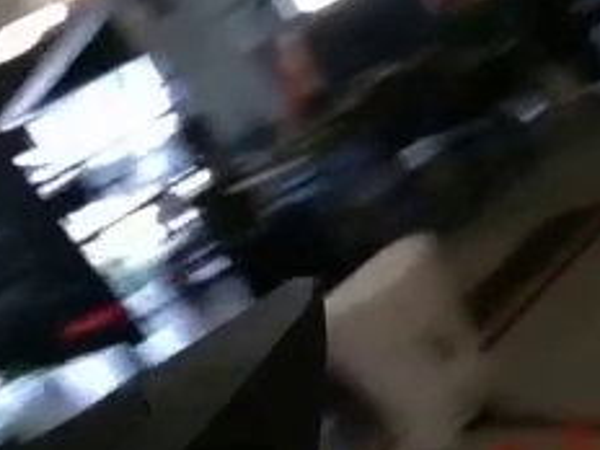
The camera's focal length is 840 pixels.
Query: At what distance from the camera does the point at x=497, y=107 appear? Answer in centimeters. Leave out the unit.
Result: 504.1
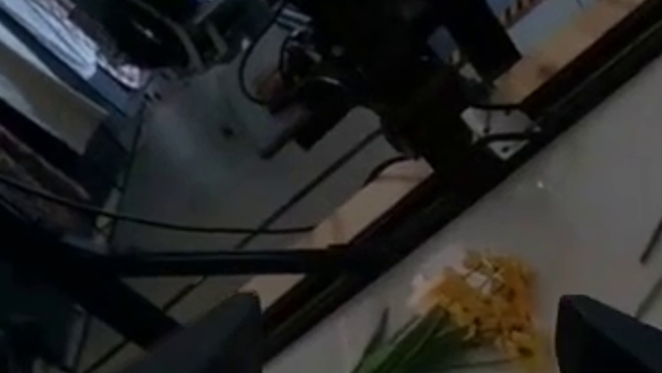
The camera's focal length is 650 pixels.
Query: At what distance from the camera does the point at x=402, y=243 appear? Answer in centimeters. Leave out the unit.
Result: 70.0
